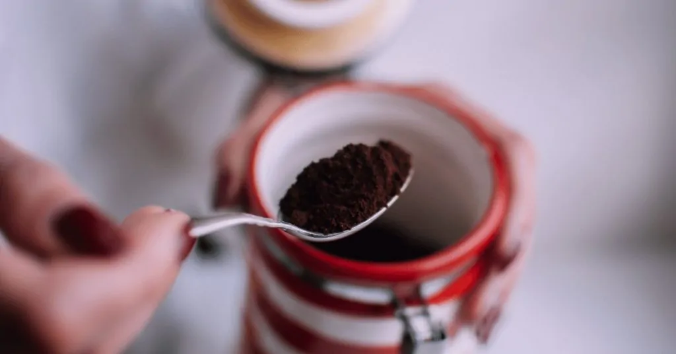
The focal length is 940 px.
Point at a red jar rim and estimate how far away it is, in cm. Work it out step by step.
Pixel: (399, 268)
Opposite edges: (253, 209), (507, 195)
Size in the image = √((507 - 253)² + (209 - 195)²) = 254 px
True size ≈ 10.8 cm
Depth = focal length · true size / size in the image = 940 · 10.8 / 254 = 40.0 cm
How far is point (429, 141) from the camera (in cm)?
43.9
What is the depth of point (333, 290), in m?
0.40
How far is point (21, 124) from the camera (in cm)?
54.5
